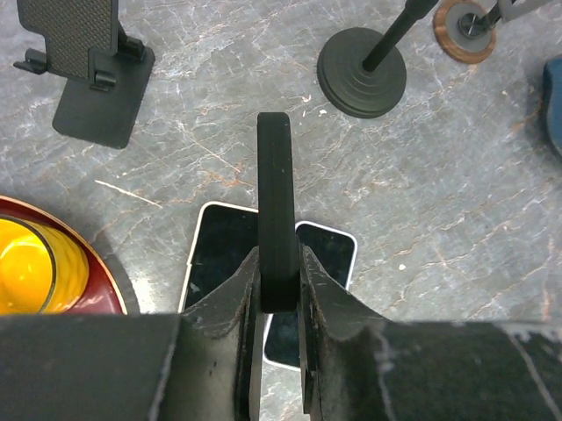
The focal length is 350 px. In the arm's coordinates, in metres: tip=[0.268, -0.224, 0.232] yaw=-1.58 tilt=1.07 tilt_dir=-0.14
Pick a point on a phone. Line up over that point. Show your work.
Phone: pixel (335, 247)
Spot straight below the gripper: (237, 266)
Offset right in the picture ≈ 0.104 m
Offset up in the picture ≈ 0.020 m
Picture right, in the arm's axes = (cos(yaw), sin(yaw)) = (cos(-1.58), sin(-1.58)) = (-0.009, -1.000)
Picture up, in the arm's axes = (-sin(yaw), cos(yaw)) = (1.000, -0.009)
Move = offset right × picture right + offset up × picture up = 0.104 × (-0.009, -1.000) + 0.020 × (1.000, -0.009) = (0.019, -0.104) m
New position = tip + move = (0.268, -0.224) + (0.019, -0.104) = (0.287, -0.328) m
Length of the move = √(0.019² + (-0.104)²) = 0.106 m
Lined up to begin with (within 0.02 m)? 0.106 ≥ 0.02, so no
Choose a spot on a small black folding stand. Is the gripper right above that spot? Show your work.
Small black folding stand: pixel (97, 34)
Spot straight below the gripper: (237, 266)
Offset right in the picture ≈ -0.119 m
Offset up in the picture ≈ 0.170 m
Picture right, in the arm's axes = (cos(yaw), sin(yaw)) = (cos(-1.58), sin(-1.58)) = (-0.009, -1.000)
Picture up, in the arm's axes = (-sin(yaw), cos(yaw)) = (1.000, -0.009)
Move = offset right × picture right + offset up × picture up = -0.119 × (-0.009, -1.000) + 0.170 × (1.000, -0.009) = (0.171, 0.117) m
New position = tip + move = (0.268, -0.224) + (0.171, 0.117) = (0.439, -0.107) m
Length of the move = √(0.171² + 0.117²) = 0.207 m
Lined up (within 0.02 m)? 0.207 ≥ 0.02, so no
